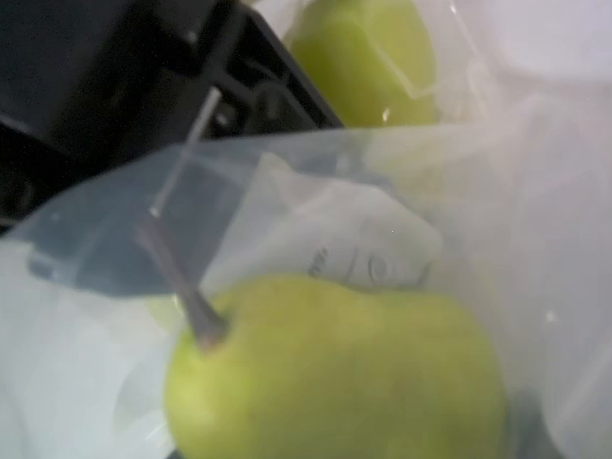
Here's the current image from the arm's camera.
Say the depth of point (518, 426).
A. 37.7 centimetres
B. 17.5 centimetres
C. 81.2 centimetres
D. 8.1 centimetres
D
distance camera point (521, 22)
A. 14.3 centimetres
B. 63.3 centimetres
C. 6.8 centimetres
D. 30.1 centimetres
A
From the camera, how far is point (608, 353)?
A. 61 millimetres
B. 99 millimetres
B
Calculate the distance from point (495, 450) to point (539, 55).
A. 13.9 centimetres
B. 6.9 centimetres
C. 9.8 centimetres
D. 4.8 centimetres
A
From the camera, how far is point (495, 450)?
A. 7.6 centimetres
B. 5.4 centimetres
A
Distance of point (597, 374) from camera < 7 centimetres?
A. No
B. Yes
A
